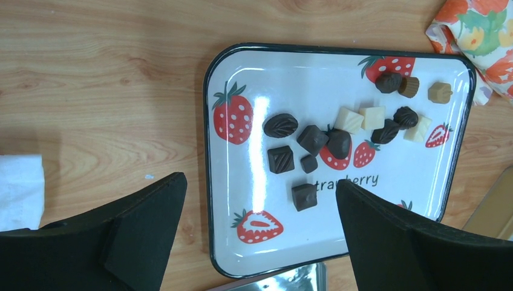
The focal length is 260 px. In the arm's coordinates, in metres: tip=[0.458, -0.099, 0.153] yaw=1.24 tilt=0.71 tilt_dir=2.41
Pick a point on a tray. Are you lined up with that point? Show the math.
Tray: pixel (298, 80)
Where the gripper would land if it went straight down: (222, 138)
Offset right in the picture: about 0.082 m
Offset up in the picture: about 0.059 m
Picture right, in the arm's axes = (cos(yaw), sin(yaw)) = (cos(1.24), sin(1.24)) = (0.325, 0.946)
Picture up, in the arm's axes = (-sin(yaw), cos(yaw)) = (-0.946, 0.325)
Move = offset right * picture right + offset up * picture up = 0.082 * (0.325, 0.946) + 0.059 * (-0.946, 0.325) = (-0.029, 0.097) m
New position = tip + move = (0.458, -0.099) + (-0.029, 0.097) = (0.429, -0.002) m
Distance to move = sqrt((-0.029)^2 + 0.097^2) = 0.101 m
Lined up (within 0.02 m)? 0.101 >= 0.02, so no
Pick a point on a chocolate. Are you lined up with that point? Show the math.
Chocolate: pixel (280, 127)
Where the gripper would land if it went straight down: (222, 138)
Offset right in the picture: about 0.060 m
Offset up in the picture: about 0.011 m
Picture right, in the arm's axes = (cos(yaw), sin(yaw)) = (cos(1.24), sin(1.24)) = (0.325, 0.946)
Picture up, in the arm's axes = (-sin(yaw), cos(yaw)) = (-0.946, 0.325)
Move = offset right * picture right + offset up * picture up = 0.060 * (0.325, 0.946) + 0.011 * (-0.946, 0.325) = (0.009, 0.060) m
New position = tip + move = (0.458, -0.099) + (0.009, 0.060) = (0.467, -0.039) m
Distance to move = sqrt(0.009^2 + 0.060^2) = 0.061 m
Lined up (within 0.02 m)? 0.061 >= 0.02, so no
